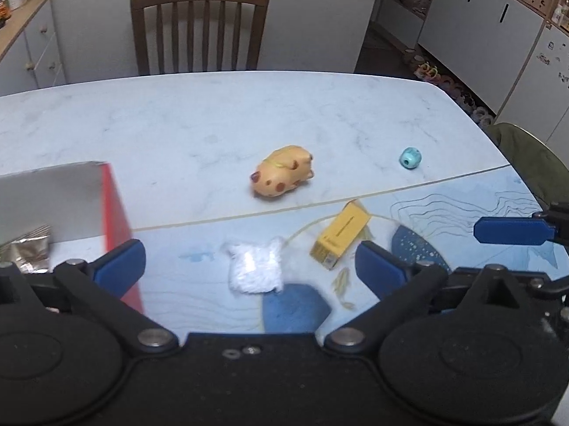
<question>What's the actual width across the orange spotted toy animal located at (284, 169) (meters)? Answer in JSON.</question>
<answer>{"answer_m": 0.047}</answer>
<question>How long is the orange spotted toy animal located at (284, 169) physically (meters)? Answer in JSON.</question>
<answer>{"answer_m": 0.077}</answer>
<question>Length of the straight line joining the orange spotted toy animal located at (284, 169) and the small teal ball located at (411, 158) (meters)? Answer in JSON.</question>
<answer>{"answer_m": 0.210}</answer>
<question>Of the box located at (343, 231) and the small teal ball located at (411, 158), which has the smaller depth? Answer in JSON.</question>
<answer>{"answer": "box"}</answer>
